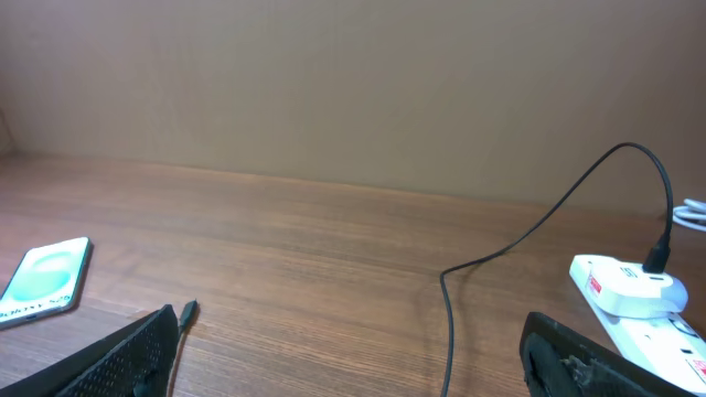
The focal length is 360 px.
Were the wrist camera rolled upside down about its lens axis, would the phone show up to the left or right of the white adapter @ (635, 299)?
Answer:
right
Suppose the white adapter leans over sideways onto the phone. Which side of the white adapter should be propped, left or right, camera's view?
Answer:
left
